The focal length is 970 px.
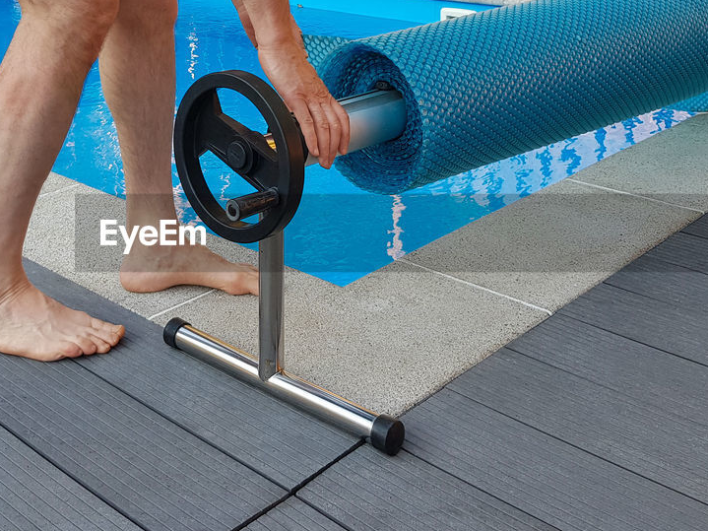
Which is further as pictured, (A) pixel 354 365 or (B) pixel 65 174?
(B) pixel 65 174

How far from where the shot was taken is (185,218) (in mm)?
2820

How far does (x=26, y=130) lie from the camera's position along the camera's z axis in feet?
4.50

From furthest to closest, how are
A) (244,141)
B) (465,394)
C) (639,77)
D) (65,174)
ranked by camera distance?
(65,174) > (639,77) > (465,394) > (244,141)

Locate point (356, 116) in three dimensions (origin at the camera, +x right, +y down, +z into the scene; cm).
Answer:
(0, -19, 124)

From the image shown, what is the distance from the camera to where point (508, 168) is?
3295 mm

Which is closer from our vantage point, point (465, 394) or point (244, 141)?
point (244, 141)

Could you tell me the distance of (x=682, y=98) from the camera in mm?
1849

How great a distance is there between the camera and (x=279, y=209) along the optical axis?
1.13m

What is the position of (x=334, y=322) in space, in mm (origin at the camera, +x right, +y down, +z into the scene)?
(-33, 91, 1560)

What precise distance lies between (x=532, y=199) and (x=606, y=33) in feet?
1.90

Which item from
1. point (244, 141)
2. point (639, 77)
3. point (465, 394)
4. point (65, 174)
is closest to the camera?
point (244, 141)

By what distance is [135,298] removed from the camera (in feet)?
5.35

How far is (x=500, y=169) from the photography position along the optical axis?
3.28 m

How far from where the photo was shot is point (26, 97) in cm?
136

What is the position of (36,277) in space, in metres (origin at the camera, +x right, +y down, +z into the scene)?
(-0.56, 0.02, 1.69)

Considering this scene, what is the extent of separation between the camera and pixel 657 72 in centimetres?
169

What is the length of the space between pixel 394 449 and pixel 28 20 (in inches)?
31.2

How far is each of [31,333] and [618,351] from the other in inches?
34.6

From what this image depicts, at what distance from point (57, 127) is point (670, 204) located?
50.1 inches

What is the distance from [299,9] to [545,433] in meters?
4.55

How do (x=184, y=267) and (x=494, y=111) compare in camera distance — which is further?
(x=184, y=267)

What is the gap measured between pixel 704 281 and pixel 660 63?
376 millimetres
